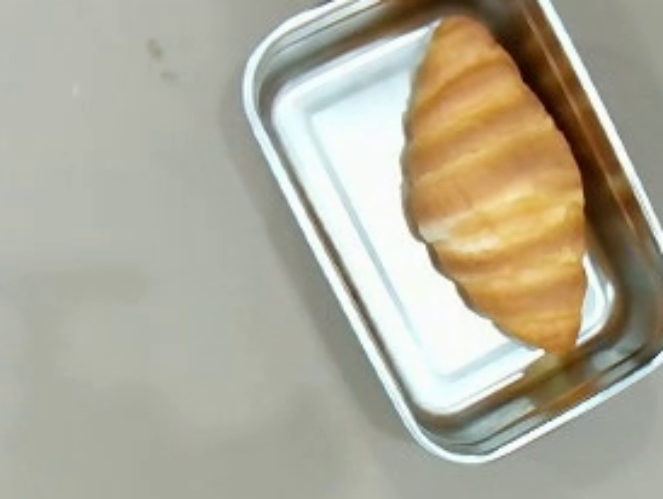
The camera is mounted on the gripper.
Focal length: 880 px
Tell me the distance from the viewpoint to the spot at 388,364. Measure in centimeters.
35.6

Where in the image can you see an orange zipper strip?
orange zipper strip not found

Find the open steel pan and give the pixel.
337,127

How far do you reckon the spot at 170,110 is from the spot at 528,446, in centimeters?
21.7

